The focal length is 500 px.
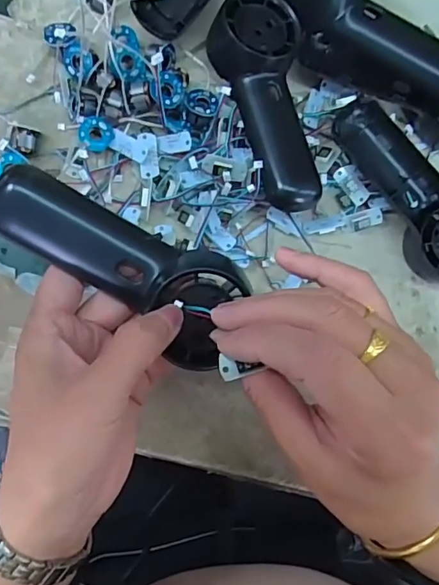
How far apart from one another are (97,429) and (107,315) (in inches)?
2.91

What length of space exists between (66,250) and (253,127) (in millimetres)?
159

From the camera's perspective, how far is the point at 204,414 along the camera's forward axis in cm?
34.6

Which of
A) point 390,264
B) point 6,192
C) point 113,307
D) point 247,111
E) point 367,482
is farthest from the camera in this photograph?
point 390,264

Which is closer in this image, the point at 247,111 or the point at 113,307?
the point at 113,307

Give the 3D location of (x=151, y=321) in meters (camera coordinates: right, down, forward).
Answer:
(-0.032, 0.014, 0.232)

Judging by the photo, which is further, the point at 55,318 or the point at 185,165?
the point at 185,165

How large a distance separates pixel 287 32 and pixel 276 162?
9.4 centimetres

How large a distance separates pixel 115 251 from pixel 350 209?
19.2 cm

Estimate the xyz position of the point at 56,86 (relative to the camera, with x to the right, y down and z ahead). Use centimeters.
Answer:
(-11.4, -14.4, 35.0)

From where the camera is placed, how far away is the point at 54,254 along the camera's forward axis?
258 millimetres

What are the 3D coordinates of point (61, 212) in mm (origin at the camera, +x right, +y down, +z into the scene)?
(-80, -40, 253)

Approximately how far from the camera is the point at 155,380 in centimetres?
33.6

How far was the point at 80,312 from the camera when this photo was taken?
0.27m

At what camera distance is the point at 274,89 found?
343mm

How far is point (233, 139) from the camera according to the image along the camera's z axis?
1.151 feet

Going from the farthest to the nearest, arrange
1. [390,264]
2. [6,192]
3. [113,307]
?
[390,264]
[113,307]
[6,192]

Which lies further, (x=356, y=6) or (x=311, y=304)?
(x=356, y=6)

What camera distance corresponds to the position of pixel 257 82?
341mm

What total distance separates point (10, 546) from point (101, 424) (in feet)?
0.23

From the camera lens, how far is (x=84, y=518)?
24.3cm

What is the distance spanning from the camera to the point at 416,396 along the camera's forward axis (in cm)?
19.7

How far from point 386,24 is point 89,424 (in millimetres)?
330
